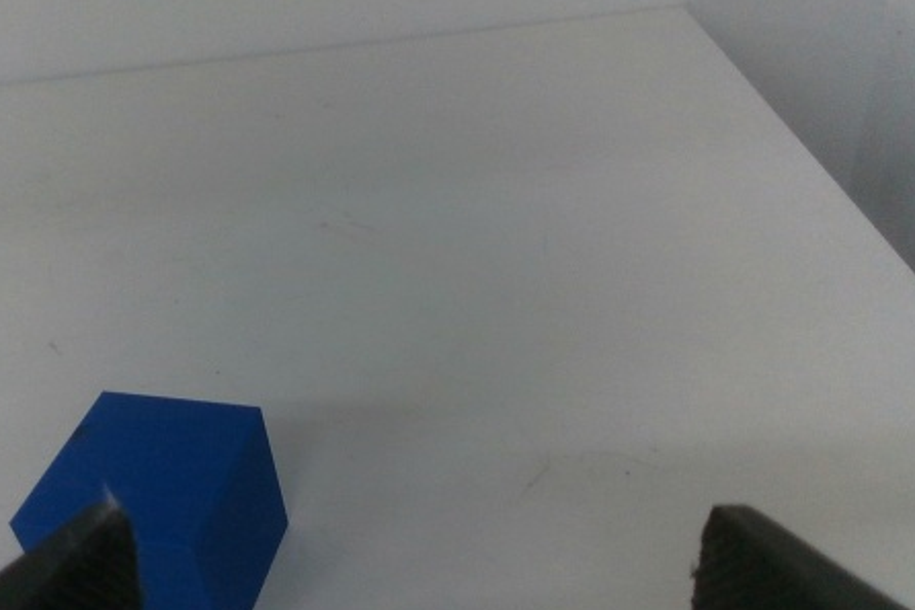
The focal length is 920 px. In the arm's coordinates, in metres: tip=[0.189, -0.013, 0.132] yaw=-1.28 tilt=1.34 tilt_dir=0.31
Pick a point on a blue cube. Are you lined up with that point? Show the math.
Blue cube: pixel (156, 520)
Spot straight below the gripper: below the picture
Offset right in the picture ≈ -0.064 m
Offset up in the picture ≈ 0.080 m
Picture right, in the arm's axes = (cos(yaw), sin(yaw)) = (cos(-1.28), sin(-1.28)) = (0.287, -0.958)
Picture up, in the arm's axes = (-sin(yaw), cos(yaw)) = (0.958, 0.287)
Move = offset right × picture right + offset up × picture up = -0.064 × (0.287, -0.958) + 0.080 × (0.958, 0.287) = (0.058, 0.084) m
Target = tip + move = (0.189, -0.013) + (0.058, 0.084) = (0.247, 0.071) m
Length of the move = √(0.058² + 0.084²) = 0.102 m
Lined up (within 0.02 m)? 0.102 ≥ 0.02, so no
